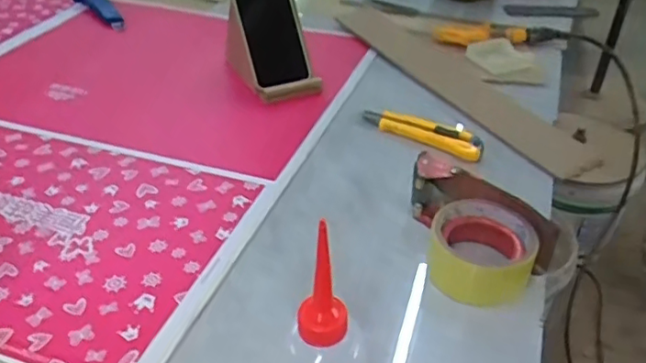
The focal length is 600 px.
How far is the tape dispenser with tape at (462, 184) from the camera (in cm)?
53.2
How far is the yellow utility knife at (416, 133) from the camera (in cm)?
70.7
